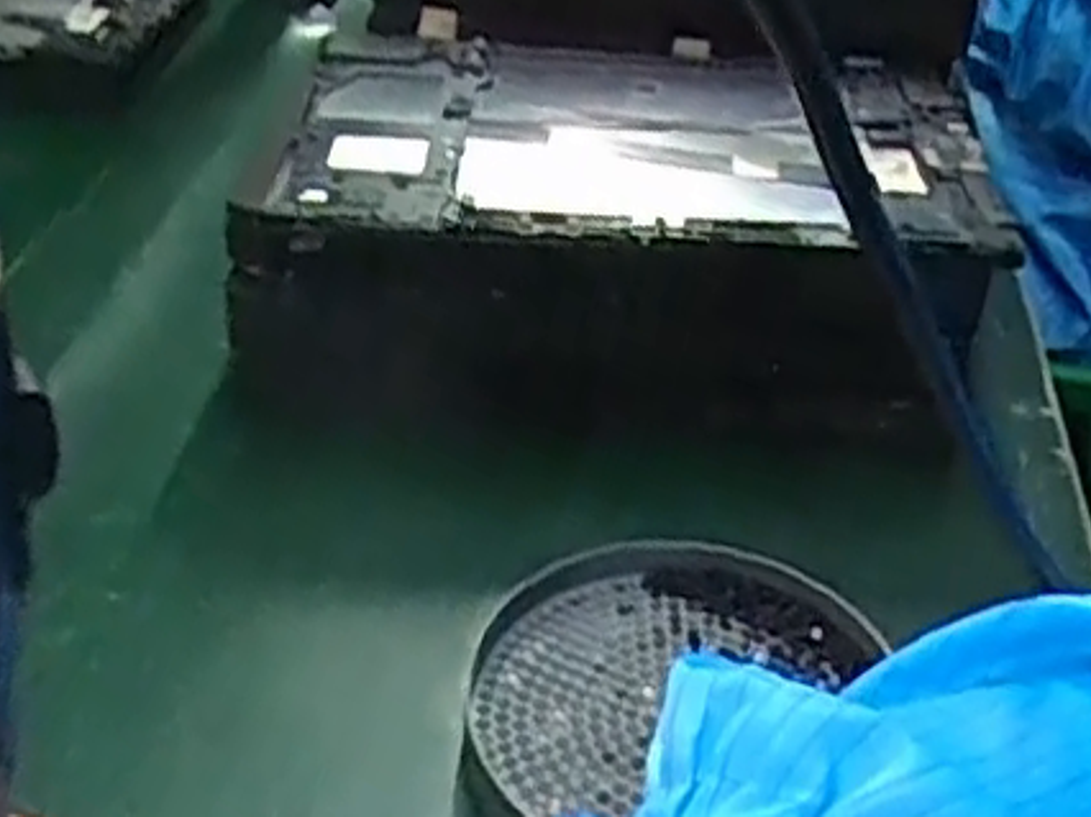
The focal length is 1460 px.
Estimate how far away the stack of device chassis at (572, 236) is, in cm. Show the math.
Opposite edges: (226, 216), (1018, 251)
Real size ≈ 28.1 cm
Apparent size = √((1018 - 226)² + (251 - 216)²) = 793 px
Distance = focal length × real size / apparent size = 1460 × 28.1 / 793 = 51.7 cm
